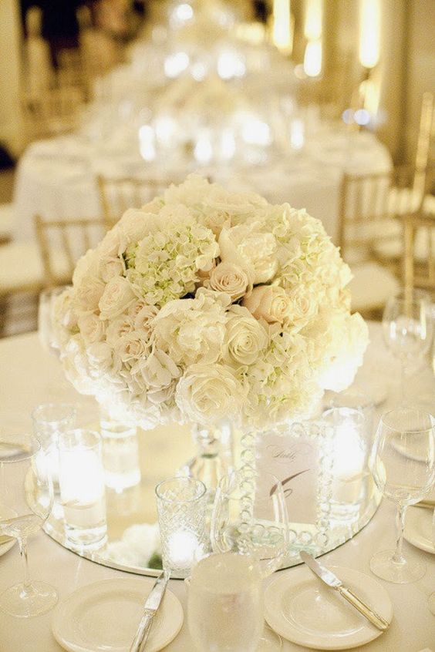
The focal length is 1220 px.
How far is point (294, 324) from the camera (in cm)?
156.1
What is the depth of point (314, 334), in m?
1.589
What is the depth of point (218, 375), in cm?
150.9
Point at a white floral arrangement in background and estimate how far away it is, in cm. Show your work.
Position in the image: (210, 311)
Edge pixels: (55, 316), (360, 316)
Span in the image = 360 - 55 = 305 px
True span ≈ 39.3 cm
Distance from the camera = focal length * true span / span in the image = 1220 * 39.3 / 305 = 157.2 cm
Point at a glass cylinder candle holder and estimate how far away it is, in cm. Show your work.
Position in the image: (83, 488)
Edge pixels: (77, 429), (88, 548)
Span in the image = sqrt((88 - 77)^2 + (548 - 429)^2) = 120 px
True span ≈ 16.2 cm
Distance from the camera = focal length * true span / span in the image = 1220 * 16.2 / 120 = 164.7 cm
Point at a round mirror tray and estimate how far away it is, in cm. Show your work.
Position in the image: (141, 508)
Edge pixels: (55, 505), (375, 510)
Span in the image = sqrt((375 - 55)^2 + (510 - 505)^2) = 320 px
True span ≈ 45.2 cm
Distance from the camera = focal length * true span / span in the image = 1220 * 45.2 / 320 = 172.3 cm
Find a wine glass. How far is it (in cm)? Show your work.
Position in the image: (251, 519)
Edge pixels: (234, 472), (270, 574)
Span in the image = sqrt((270 - 234)^2 + (574 - 472)^2) = 108 px
True span ≈ 13.1 cm
Distance from the camera = focal length * true span / span in the image = 1220 * 13.1 / 108 = 148.0 cm
